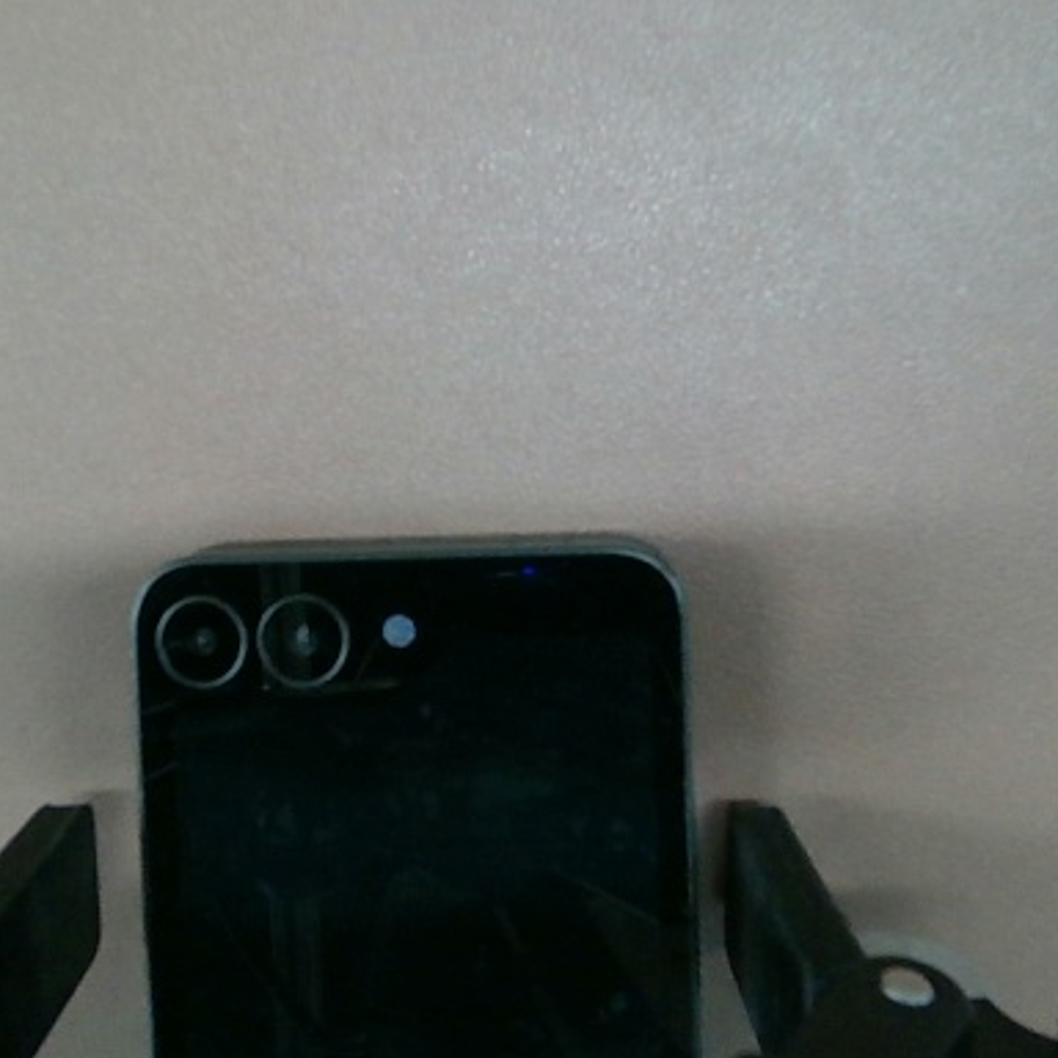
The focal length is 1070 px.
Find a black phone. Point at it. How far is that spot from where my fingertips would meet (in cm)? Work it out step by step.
Where the fingertips would meet: pixel (412, 831), depth ≈ 16.4 cm
Black phone: pixel (420, 794), depth ≈ 13.3 cm
Ahead = object depth - fingertip depth = 13.3 - 16.4 = -3.1 cm
Right of the fingertips ≈ 0.3 cm
Down from the fingertips ≈ -1.7 cm
Straight-line distance = sqrt(ahead^2 + right^2 + down^2) = sqrt((-3.1)^2 + 0.3^2 + (-1.7)^2) = 3.5 cm
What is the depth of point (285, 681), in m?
0.133
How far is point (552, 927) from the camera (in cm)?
13.3
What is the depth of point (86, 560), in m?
0.150
